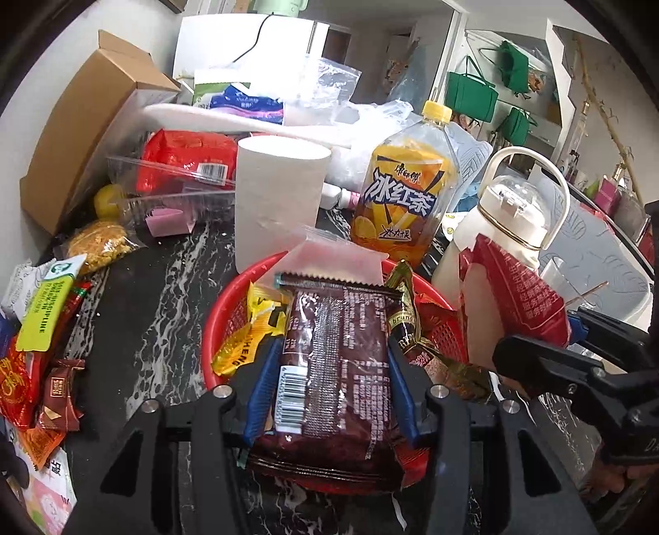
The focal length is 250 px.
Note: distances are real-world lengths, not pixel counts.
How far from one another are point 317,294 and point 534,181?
182.2cm

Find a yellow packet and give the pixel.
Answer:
[251,325]

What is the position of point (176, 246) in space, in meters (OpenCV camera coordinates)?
(-0.176, -0.038, 0.255)

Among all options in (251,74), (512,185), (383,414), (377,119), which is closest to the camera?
(383,414)

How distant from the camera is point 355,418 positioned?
0.266ft

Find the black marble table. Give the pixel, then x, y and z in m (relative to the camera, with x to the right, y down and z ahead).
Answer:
[157, 313], at (-0.153, 0.031, 0.187)

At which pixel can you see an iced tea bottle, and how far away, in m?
[404,194], 0.236 m

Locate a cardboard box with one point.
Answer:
(91, 124)

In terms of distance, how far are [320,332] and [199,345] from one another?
0.126m

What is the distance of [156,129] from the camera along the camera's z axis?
0.249 meters

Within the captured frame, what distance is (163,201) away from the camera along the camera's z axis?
0.795 feet

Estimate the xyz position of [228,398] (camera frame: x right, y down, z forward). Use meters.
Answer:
(-0.032, 0.038, 0.070)

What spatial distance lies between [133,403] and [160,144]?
316mm

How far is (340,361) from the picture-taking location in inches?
3.82

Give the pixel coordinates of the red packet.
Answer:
[515,296]

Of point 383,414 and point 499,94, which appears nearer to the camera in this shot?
point 383,414

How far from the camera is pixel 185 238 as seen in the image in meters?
0.269

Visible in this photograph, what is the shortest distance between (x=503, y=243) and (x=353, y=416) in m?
0.192

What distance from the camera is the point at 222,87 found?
372 millimetres

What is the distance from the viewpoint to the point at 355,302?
118 mm

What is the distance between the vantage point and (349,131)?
0.373 meters

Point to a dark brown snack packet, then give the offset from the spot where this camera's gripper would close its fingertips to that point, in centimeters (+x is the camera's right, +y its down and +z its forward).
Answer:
(334,362), offset (0.3, -0.1, -3.4)

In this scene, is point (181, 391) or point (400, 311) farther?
point (181, 391)
